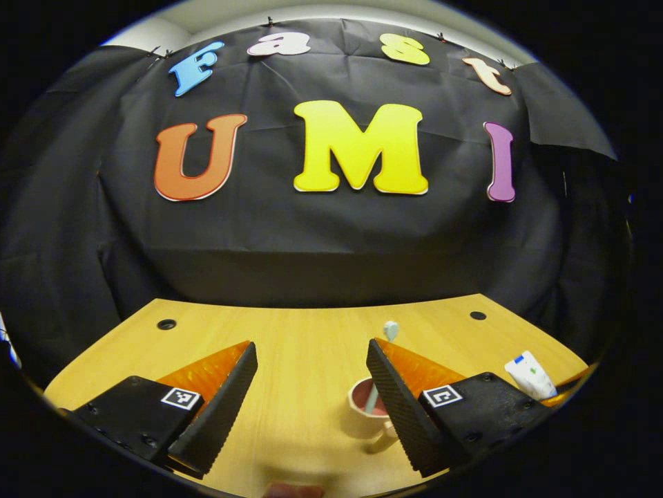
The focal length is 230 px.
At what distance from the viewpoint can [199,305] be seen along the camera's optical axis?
0.49 m

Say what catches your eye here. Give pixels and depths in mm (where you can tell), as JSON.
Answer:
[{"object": "cup", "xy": [364, 416], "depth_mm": 156}, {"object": "toothpaste", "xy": [531, 377]}]

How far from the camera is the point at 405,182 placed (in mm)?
528

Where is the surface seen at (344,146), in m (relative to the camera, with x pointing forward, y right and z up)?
(0.501, 0.036, 0.290)

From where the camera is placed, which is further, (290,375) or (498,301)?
(498,301)

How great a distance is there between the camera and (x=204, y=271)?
493 mm

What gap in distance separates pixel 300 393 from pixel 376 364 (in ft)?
0.73

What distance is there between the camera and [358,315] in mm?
506

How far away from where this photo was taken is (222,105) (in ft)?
1.50

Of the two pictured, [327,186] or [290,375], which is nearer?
[290,375]

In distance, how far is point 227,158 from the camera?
1.575 feet

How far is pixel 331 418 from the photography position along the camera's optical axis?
0.21 meters

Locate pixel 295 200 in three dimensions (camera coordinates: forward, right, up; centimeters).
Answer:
(51.3, -8.4, 13.3)

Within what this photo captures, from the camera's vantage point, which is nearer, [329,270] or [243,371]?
[243,371]

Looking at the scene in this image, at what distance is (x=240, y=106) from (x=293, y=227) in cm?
44.3

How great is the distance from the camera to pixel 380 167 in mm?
523

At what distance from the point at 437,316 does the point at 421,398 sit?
0.50m

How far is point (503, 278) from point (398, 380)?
2.426ft
